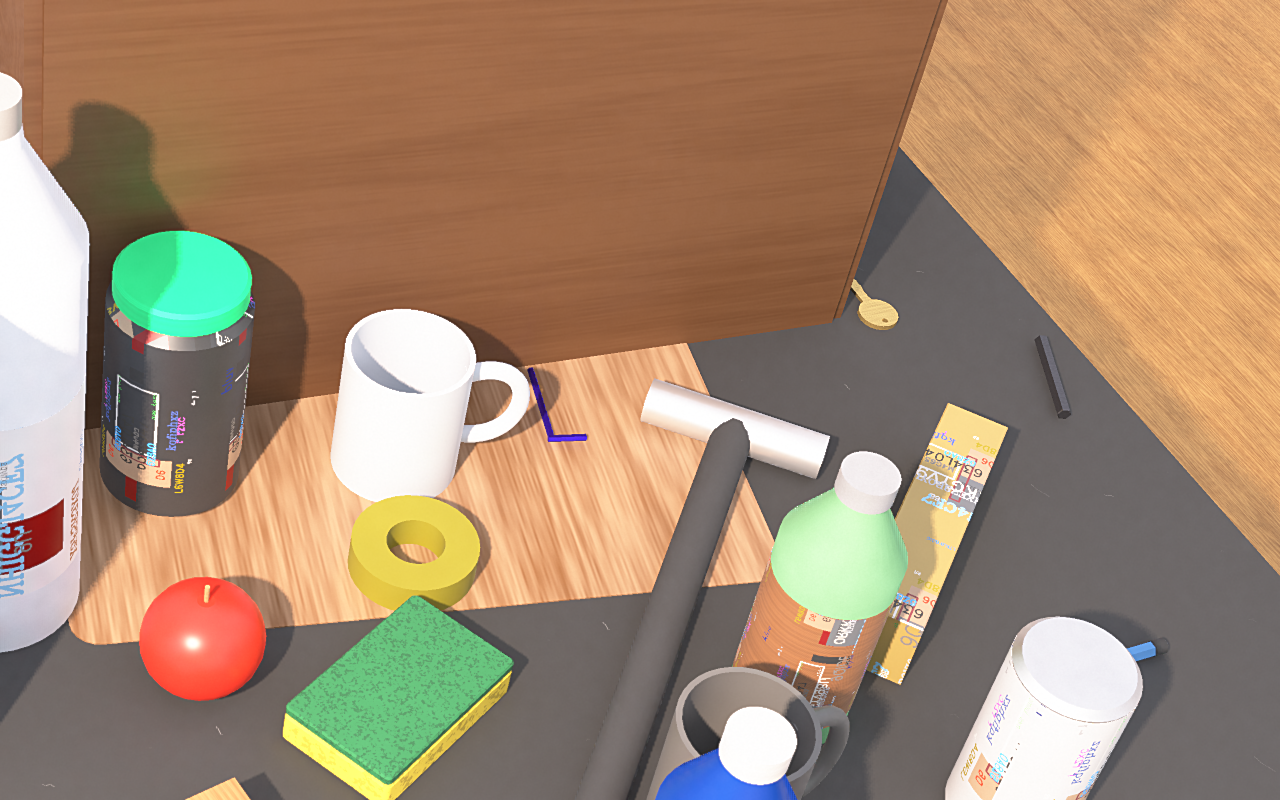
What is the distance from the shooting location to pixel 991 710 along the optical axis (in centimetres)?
106.5

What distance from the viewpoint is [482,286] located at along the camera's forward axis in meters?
1.245

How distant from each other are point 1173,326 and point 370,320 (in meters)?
1.610

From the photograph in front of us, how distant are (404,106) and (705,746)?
1.202 feet

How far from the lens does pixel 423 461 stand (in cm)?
118.3

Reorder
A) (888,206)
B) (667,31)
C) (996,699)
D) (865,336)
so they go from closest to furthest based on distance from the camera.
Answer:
1. (996,699)
2. (667,31)
3. (865,336)
4. (888,206)

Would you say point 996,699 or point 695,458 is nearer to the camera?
point 996,699

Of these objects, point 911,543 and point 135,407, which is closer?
point 135,407

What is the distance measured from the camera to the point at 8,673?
1068mm

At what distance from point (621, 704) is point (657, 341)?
1.017ft

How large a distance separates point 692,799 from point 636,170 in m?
0.443

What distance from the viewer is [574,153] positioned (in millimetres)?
1201

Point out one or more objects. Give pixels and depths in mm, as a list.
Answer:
- can (1049, 715): 1028 mm

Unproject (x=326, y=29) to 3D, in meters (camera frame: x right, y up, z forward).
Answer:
(-0.156, 0.185, 1.075)

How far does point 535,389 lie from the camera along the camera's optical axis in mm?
1289

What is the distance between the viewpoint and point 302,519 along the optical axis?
1.180 metres

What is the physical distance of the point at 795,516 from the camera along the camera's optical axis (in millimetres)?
1071

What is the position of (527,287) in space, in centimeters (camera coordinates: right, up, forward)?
(-6.6, 6.6, 126.1)
